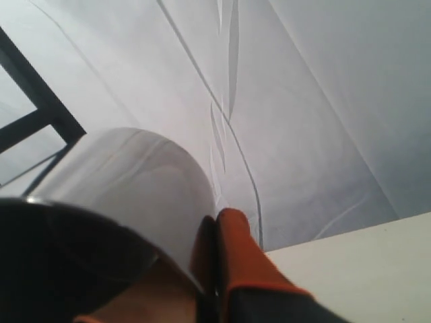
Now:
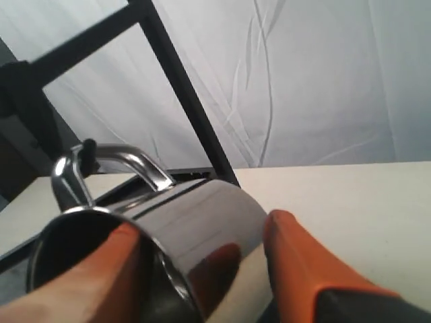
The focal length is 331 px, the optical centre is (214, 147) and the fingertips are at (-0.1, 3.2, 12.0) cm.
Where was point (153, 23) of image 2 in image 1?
[65, 123]
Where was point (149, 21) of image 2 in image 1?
[61, 122]
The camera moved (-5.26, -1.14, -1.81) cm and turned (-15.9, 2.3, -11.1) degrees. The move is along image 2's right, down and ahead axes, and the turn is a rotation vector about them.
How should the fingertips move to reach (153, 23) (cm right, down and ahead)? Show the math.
In image 1: (65, 123)
Lens distortion: small
With the camera's turn undone = (65, 123) rotated by (15.9, -2.3, 11.1) degrees = (54, -8)
Disparity in x = 54 - 153 = -99 px
Pixels from centre = 54 - 214 = -160 px
Depth = (focal length * move right - pixels from centre * move ahead) / disparity = (331 * (-5.26) - (-160) * (-1.81)) / (-99) = (-1741.06 - 289.6) / (-99) = -2030.66 / (-99) = 20.5 cm
Right of the camera = (x - centre x) * depth / focal length = (153 - 214) * 20.5 / 331 = -3.8 cm
Down from the camera = (y - centre y) * depth / focal length = (23 - 147) * 20.5 / 331 = -7.7 cm
From the fingertips = (right, down, depth) - fingertips = (-3.8, -7.7, 20.5) - (-0.1, 3.2, 12.0) = (-3.7, -10.9, 8.5) cm
Is that point where the fingertips would close? no
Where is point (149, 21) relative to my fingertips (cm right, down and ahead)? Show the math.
In image 1: (61, 122)
Lens distortion: small
With the camera's turn undone = (61, 122) rotated by (15.9, -2.3, 11.1) degrees = (50, -10)
Disparity in x = 50 - 149 = -99 px
Pixels from centre = 50 - 214 = -164 px
Depth = (focal length * move right - pixels from centre * move ahead) / disparity = (331 * (-5.26) - (-164) * (-1.81)) / (-99) = (-1741.06 - 296.84) / (-99) = -2037.9 / (-99) = 20.6 cm
Right of the camera = (x - centre x) * depth / focal length = (149 - 214) * 20.6 / 331 = -4.0 cm
Down from the camera = (y - centre y) * depth / focal length = (21 - 147) * 20.6 / 331 = -7.8 cm
From the fingertips = (right, down, depth) - fingertips = (-4.0, -7.8, 20.6) - (-0.1, 3.2, 12.0) = (-3.9, -11.0, 8.6) cm
Is that point where the fingertips would close? no
